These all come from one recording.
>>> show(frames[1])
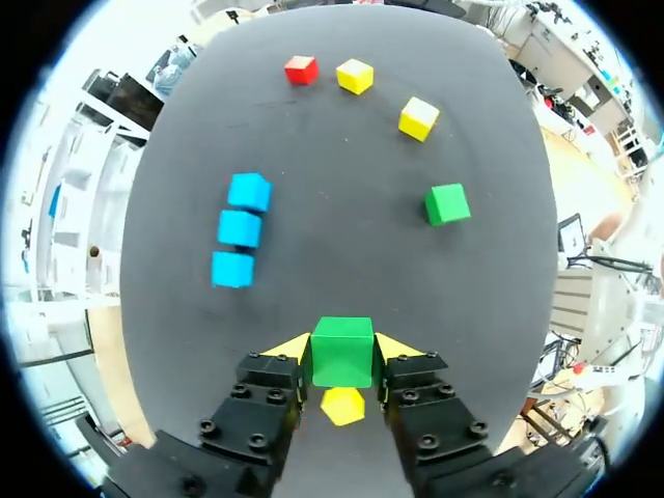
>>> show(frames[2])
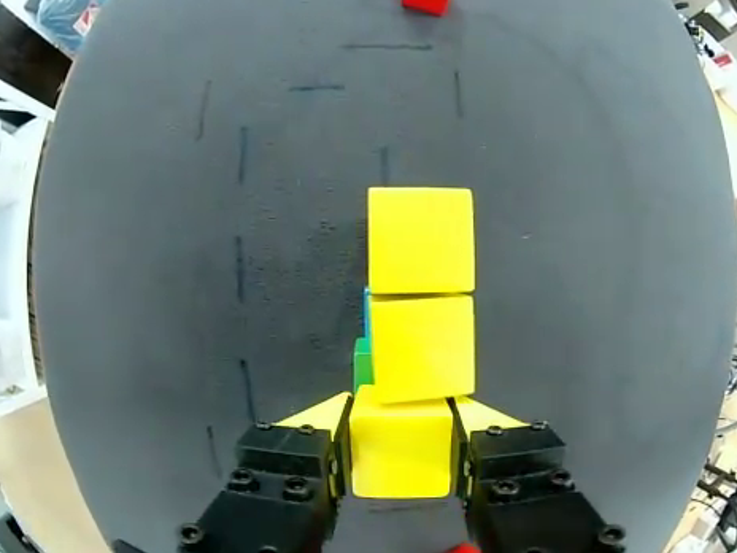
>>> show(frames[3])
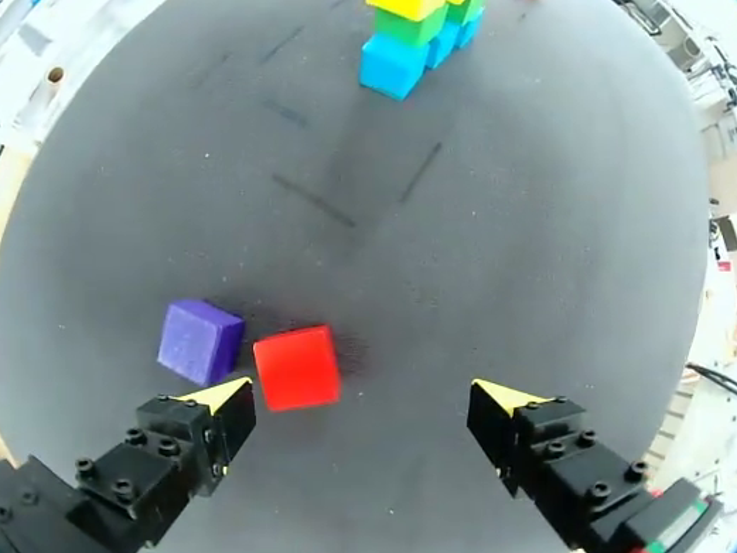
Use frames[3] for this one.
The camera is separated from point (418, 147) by 6.0 inches.
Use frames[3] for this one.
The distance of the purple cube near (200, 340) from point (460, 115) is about 7.3 inches.
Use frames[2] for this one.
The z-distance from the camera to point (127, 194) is 7.0 inches.
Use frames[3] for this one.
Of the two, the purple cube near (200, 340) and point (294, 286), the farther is point (294, 286).
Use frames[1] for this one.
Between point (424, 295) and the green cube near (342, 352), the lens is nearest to the green cube near (342, 352).
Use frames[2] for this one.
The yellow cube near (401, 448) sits 3.6 inches from the camera.
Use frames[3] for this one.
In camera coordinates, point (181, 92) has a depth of 5.8 inches.
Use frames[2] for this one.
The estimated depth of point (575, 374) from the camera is 7.3 inches.
